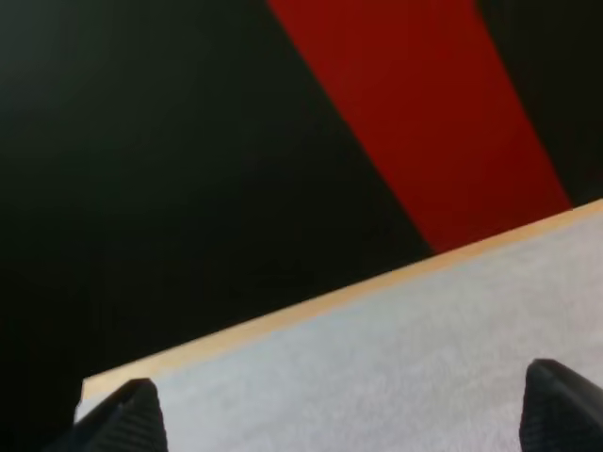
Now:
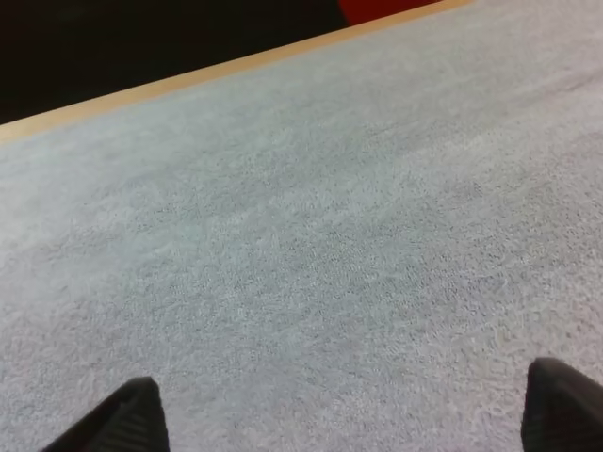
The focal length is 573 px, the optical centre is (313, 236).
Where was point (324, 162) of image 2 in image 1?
[414, 415]
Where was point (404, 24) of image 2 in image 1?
[475, 259]
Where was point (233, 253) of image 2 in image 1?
out of view
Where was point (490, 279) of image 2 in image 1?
out of view
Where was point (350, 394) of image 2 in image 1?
out of view
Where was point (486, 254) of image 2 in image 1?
out of view
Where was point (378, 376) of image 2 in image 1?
out of view
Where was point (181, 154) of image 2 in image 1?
[285, 400]
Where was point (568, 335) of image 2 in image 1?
out of view
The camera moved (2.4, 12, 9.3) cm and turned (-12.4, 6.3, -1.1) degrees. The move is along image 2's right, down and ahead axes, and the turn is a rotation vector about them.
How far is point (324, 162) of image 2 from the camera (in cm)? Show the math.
In image 1: (414, 415)
Lens distortion: small
Corrected for the turn = (414, 415) rotated by (12.4, -6.3, 1.1) degrees = (345, 285)
Shift in y = 285 - 162 = 123 px
Pixels from centre = 285 - 236 = 49 px
Depth = (focal length * move down - pixels from centre * move ahead) / shift = (573 * 12 - 49 * 9.3) / 123 = (6876 - 455.7) / 123 = 6420.3 / 123 = 52.2 cm
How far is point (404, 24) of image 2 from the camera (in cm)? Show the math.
In image 1: (475, 259)
Lens distortion: small
Corrected for the turn = (475, 259) rotated by (12.4, -6.3, 1.1) degrees = (411, 137)
Shift in y = 137 - 24 = 113 px
Pixels from centre = 137 - 236 = -99 px
Depth = (focal length * move down - pixels from centre * move ahead) / shift = (573 * 12 - (-99) * 9.3) / 113 = (6876 - (-920.7)) / 113 = 7796.7 / 113 = 69.0 cm
